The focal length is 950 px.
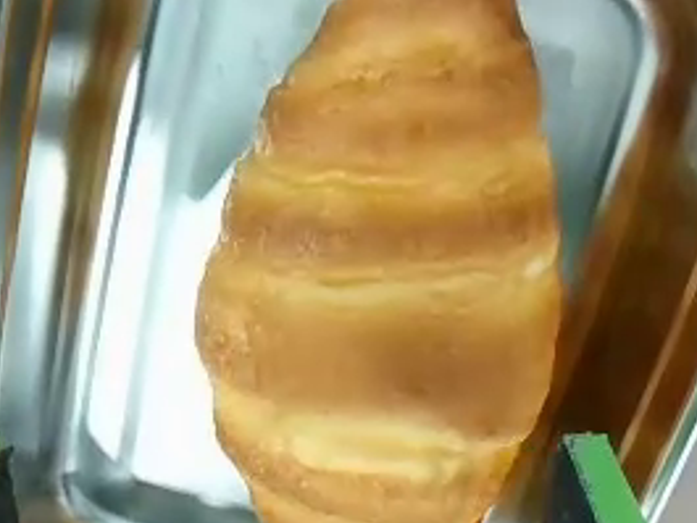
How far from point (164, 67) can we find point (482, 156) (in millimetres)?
71

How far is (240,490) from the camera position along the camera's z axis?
228 mm

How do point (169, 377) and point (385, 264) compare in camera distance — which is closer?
point (385, 264)

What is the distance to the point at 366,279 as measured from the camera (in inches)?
6.21

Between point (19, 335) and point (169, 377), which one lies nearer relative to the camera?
point (19, 335)

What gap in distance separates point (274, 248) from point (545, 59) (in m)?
0.066

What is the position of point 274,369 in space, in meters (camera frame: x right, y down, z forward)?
(-0.013, 0.019, 0.165)

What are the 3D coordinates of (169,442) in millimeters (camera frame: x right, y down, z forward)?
(-42, 44, 222)

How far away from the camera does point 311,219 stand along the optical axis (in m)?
0.161

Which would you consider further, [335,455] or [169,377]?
[169,377]

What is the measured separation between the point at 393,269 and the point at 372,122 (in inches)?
0.97

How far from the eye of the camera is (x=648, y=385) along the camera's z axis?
168 mm

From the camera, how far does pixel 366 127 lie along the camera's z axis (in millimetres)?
158

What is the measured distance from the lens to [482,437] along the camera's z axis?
16.7 centimetres

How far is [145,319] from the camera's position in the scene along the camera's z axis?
21.0cm

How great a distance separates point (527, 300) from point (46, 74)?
9.3 cm

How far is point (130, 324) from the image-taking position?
8.31 inches

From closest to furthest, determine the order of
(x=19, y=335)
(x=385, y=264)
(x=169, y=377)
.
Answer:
(x=385, y=264) < (x=19, y=335) < (x=169, y=377)

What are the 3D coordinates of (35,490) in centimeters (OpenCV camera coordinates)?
(-7.5, 5.7, 21.9)

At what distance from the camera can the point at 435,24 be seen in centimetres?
15.7

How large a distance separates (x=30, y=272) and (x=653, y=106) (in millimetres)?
127

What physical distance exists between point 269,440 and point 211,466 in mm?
61

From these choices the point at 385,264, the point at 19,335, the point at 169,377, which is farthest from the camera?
the point at 169,377
